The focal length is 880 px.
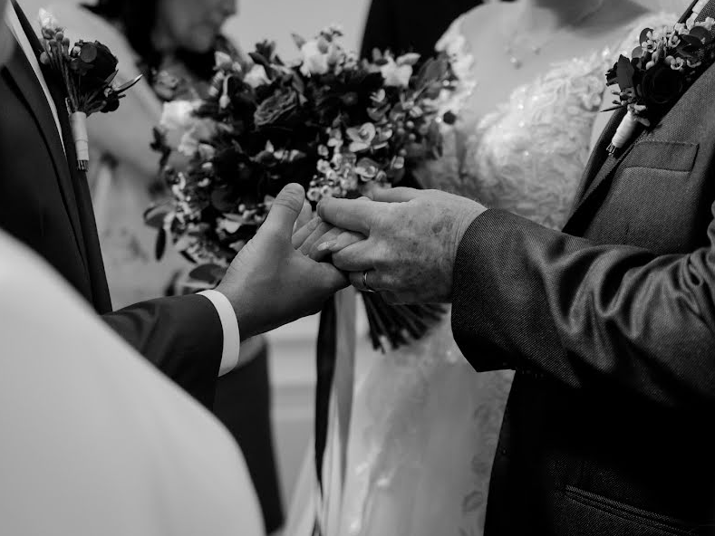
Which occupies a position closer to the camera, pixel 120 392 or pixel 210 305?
pixel 120 392

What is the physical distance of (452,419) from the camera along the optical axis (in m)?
1.82

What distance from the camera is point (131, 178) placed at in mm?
2497

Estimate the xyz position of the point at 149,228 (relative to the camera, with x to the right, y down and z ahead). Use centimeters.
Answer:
(-59, -11, 248)

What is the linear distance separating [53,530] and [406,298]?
2.94 feet

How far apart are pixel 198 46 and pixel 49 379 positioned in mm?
2272

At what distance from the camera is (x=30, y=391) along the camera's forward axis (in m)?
0.63

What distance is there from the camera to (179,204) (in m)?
1.75

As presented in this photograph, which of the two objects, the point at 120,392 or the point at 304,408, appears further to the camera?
the point at 304,408

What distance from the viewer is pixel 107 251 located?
2428 millimetres

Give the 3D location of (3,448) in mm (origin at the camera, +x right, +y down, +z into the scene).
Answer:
(-254, 130, 628)

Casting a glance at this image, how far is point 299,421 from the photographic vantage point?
3750 mm

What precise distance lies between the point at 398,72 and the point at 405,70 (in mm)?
15

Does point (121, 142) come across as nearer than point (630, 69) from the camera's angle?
No

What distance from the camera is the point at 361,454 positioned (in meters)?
1.89

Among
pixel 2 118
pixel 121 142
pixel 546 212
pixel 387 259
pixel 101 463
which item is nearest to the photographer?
pixel 101 463

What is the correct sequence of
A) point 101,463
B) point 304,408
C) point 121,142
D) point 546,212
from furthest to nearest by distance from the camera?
point 304,408, point 121,142, point 546,212, point 101,463

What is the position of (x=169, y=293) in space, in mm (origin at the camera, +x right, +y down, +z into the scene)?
(-543, 74, 2522)

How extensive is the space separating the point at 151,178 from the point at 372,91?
1042 mm

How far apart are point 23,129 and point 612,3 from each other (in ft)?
3.95

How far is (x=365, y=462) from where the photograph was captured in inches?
73.5

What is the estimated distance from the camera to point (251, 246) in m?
1.48

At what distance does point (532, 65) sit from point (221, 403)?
1.40m
